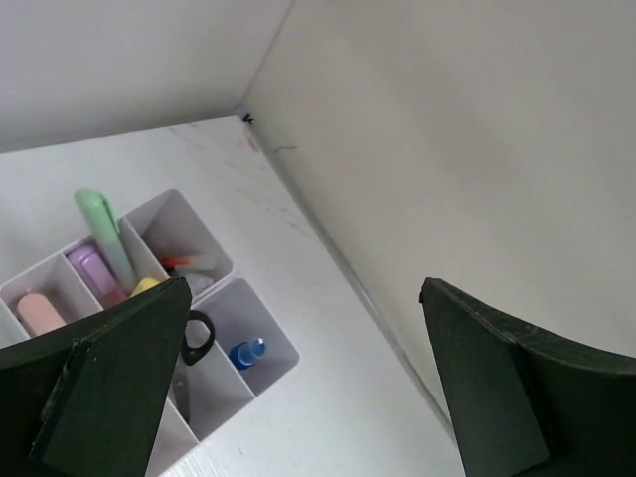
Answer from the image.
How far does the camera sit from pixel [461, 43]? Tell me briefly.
Looking through the camera, pixel [461, 43] is about 421 mm away.
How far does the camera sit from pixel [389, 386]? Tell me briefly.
Looking through the camera, pixel [389, 386] is about 561 mm away.
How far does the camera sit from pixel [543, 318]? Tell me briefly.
Looking through the camera, pixel [543, 318] is about 468 mm away.
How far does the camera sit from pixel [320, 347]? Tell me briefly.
Looking through the camera, pixel [320, 347] is about 522 mm away.
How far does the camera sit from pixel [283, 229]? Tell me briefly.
Looking through the camera, pixel [283, 229] is about 575 mm away.
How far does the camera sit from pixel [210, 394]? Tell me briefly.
Looking through the camera, pixel [210, 394] is about 380 mm away.
